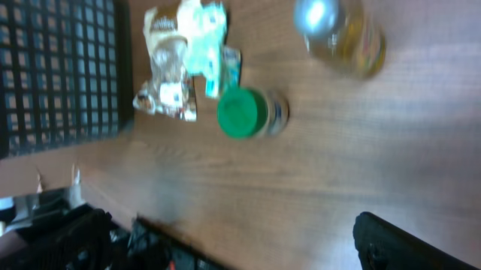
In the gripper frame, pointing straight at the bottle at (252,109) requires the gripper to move down.
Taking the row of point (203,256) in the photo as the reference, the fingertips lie above it.
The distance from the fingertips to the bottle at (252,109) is 207 mm.
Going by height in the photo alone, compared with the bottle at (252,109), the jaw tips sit lower.
